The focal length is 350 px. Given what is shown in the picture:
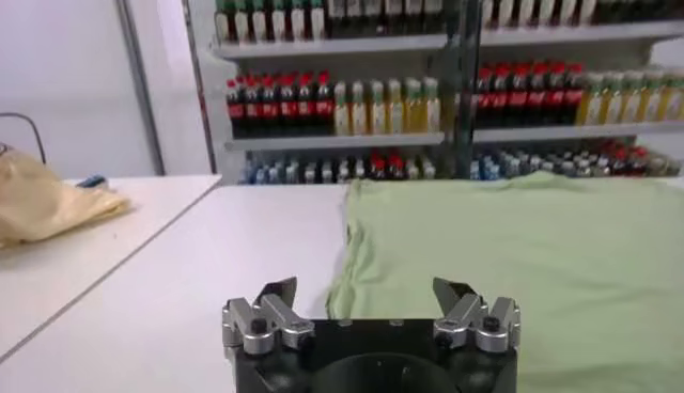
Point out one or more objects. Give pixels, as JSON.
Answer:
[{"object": "shirt", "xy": [513, 256]}]

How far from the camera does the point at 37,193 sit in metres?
0.489

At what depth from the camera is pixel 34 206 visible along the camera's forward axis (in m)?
0.479
